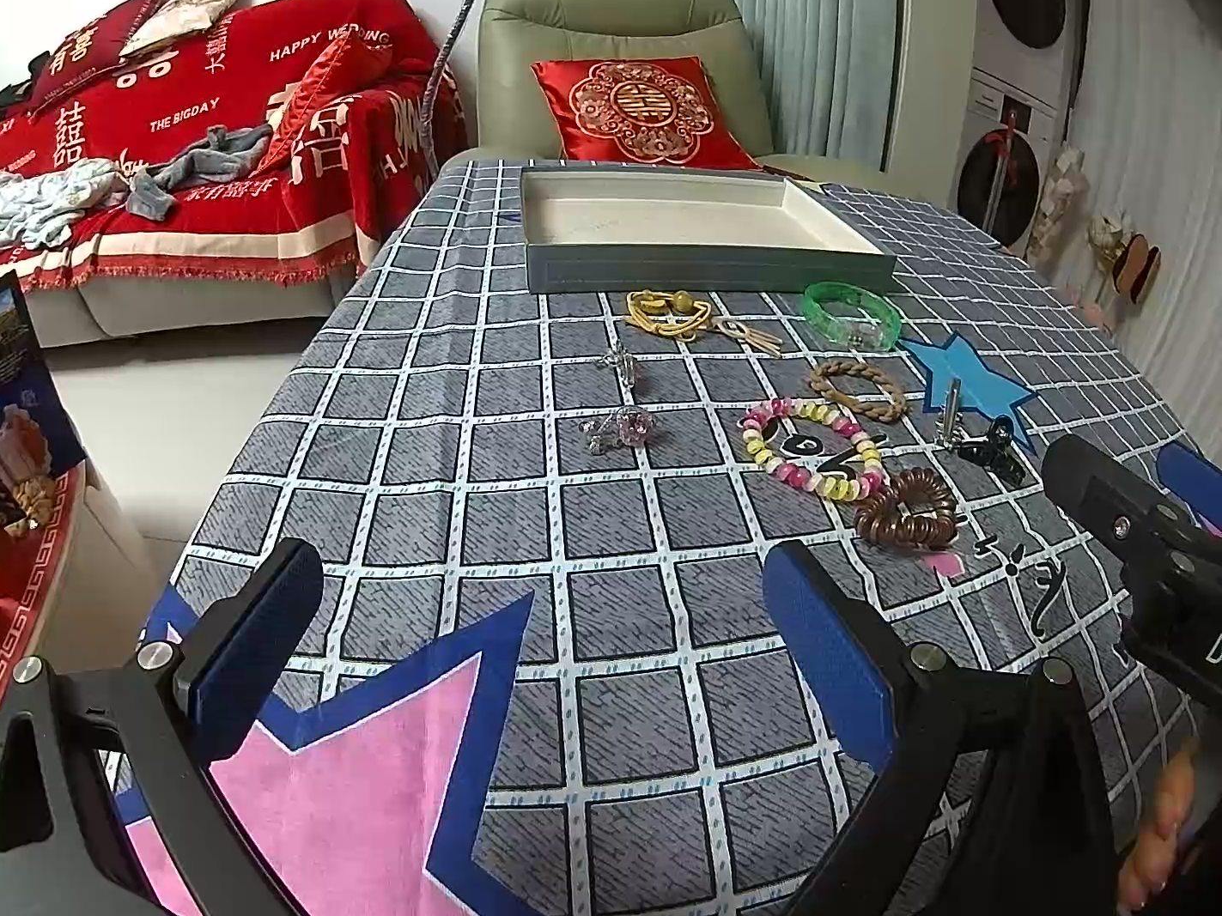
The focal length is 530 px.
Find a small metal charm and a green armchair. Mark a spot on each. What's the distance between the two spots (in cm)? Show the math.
Small metal charm: at (628, 425), depth ≈ 24.2 cm
Green armchair: at (551, 3), depth ≈ 108.5 cm
Difference in the image plane ≈ 100.0 cm
Depth difference = 108.5 - 24.2 = 84.3 cm
Straight-line distance = √(difference in the image plane² + depth difference²) = √(100.0² + 84.3²) = 130.8 cm
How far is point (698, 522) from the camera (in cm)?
19.9
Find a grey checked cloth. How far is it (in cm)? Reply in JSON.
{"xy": [671, 773], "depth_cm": 12.2}
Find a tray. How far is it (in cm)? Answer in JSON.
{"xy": [599, 227], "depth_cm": 43.6}
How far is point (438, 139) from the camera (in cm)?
136.7
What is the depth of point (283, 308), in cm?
114.1
